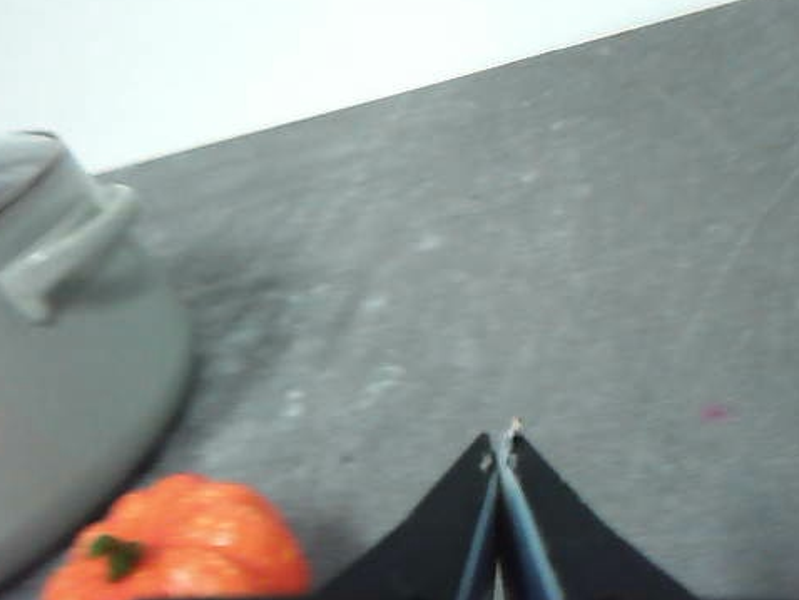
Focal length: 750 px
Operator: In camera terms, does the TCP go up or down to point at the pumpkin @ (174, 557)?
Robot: down
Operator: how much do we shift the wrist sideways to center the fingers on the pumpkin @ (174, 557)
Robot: left by 4.0 inches
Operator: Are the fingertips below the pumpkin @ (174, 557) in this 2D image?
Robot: no
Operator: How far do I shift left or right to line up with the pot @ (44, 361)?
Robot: left by 7.2 inches
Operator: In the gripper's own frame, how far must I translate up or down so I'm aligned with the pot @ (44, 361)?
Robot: down by 2.3 inches
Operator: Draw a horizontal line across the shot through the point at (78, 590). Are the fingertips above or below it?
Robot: above
